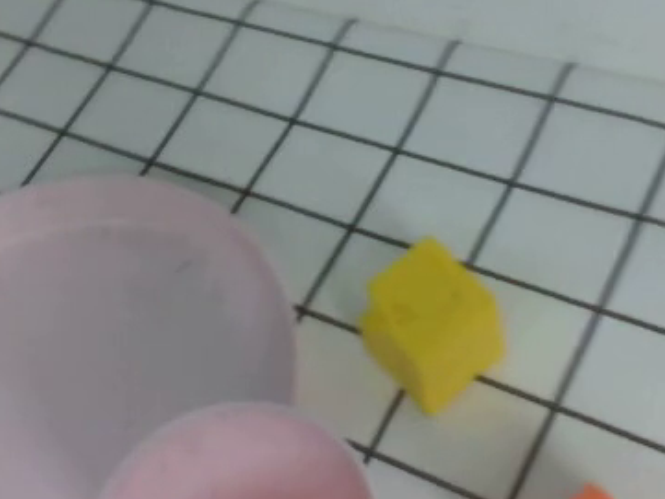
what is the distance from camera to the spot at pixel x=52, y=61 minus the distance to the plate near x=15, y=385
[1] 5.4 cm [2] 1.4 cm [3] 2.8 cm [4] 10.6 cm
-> 4
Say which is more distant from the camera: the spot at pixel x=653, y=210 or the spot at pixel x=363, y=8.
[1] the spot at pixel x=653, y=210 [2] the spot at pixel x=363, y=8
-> 2
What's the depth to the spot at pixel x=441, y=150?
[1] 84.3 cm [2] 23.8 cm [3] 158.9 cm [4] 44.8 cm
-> 4
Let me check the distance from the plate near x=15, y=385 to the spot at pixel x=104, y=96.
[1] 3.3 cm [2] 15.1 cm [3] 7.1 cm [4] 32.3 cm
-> 2
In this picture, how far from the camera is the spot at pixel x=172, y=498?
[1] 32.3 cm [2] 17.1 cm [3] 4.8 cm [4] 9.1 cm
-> 1
